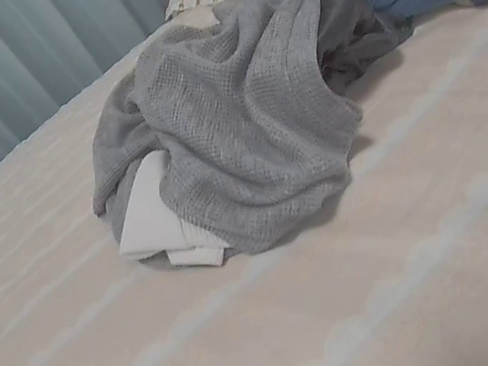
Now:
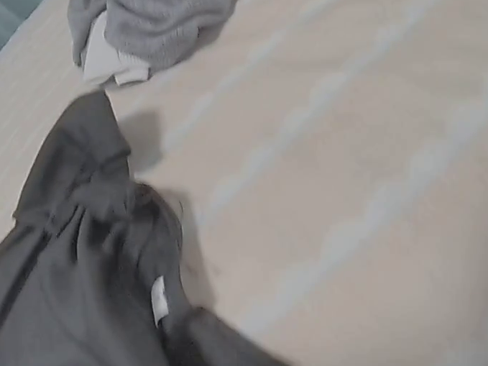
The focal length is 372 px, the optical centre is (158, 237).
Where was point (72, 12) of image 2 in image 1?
[101, 146]
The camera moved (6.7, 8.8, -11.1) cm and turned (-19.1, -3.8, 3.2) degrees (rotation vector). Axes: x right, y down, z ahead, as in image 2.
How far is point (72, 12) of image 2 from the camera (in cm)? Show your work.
Same point in image 1: (101, 146)
Lens distortion: too large to triangulate
Depth ≈ 41.6 cm
